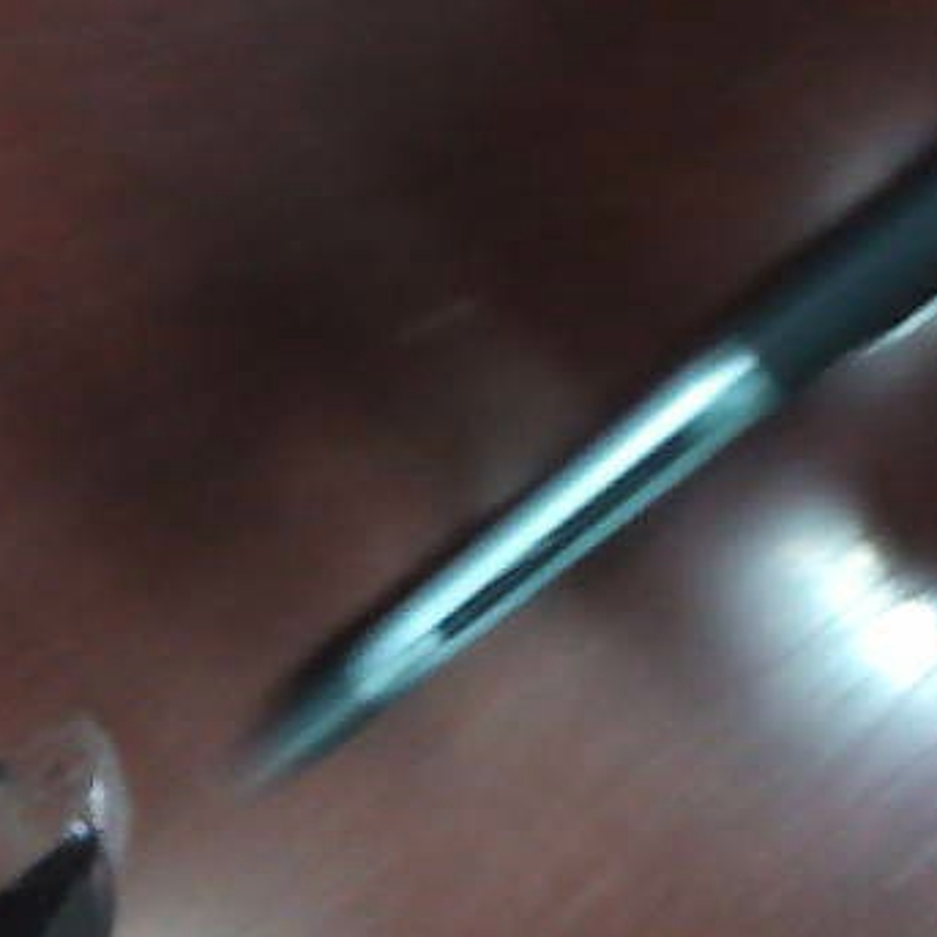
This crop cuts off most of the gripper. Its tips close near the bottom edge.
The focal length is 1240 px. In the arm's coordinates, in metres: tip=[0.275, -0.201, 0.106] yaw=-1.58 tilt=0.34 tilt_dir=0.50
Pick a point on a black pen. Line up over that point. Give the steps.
Black pen: at (766, 353)
Where the gripper would land: (669, 588)
Error right in the image: about 0.012 m
Error up in the image: about 0.032 m
Image right, in the arm's axes = (cos(yaw), sin(yaw)) = (cos(-1.58), sin(-1.58)) = (-0.009, -1.000)
Image up, in the arm's axes = (-sin(yaw), cos(yaw)) = (1.000, -0.009)
Move = error right * image right + error up * image up = 0.012 * (-0.009, -1.000) + 0.032 * (1.000, -0.009) = (0.032, -0.012) m
Goal = tip + move = (0.275, -0.201) + (0.032, -0.012) = (0.307, -0.213) m
Distance to move = sqrt(0.032^2 + (-0.012)^2) = 0.034 m
Lined up already (within 0.02 m)? 0.034 >= 0.02, so no
